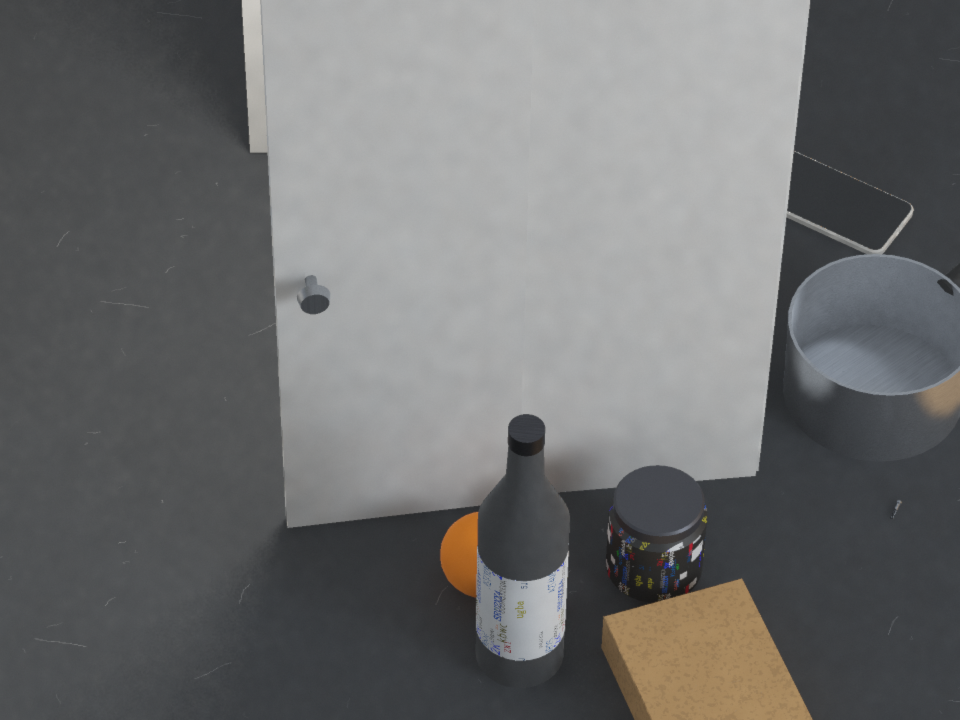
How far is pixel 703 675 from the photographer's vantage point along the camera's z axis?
9.775 feet

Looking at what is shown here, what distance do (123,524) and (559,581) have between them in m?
0.43

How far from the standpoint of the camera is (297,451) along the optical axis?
10.027ft

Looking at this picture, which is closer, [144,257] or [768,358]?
[768,358]

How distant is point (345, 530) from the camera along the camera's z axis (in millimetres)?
3136

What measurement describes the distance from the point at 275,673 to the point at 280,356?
28.2cm

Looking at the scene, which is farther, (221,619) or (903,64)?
(903,64)

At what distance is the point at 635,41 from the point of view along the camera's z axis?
2.75 meters

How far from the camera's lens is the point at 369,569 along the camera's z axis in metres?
3.11

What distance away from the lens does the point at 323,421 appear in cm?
303.1

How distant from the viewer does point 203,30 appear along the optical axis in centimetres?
355.4

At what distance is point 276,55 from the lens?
106.21 inches

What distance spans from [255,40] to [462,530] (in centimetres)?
55.9

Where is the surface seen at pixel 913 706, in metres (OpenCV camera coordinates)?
(0.370, 0.296, 3.017)

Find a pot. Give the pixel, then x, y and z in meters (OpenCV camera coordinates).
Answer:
[875,357], at (0.366, -0.002, 3.271)

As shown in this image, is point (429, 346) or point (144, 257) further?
point (144, 257)

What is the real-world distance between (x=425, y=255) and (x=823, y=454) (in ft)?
1.64

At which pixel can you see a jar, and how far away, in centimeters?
(656, 534), 301.4 centimeters

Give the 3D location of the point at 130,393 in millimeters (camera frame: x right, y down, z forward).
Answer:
(-320, 31, 3238)
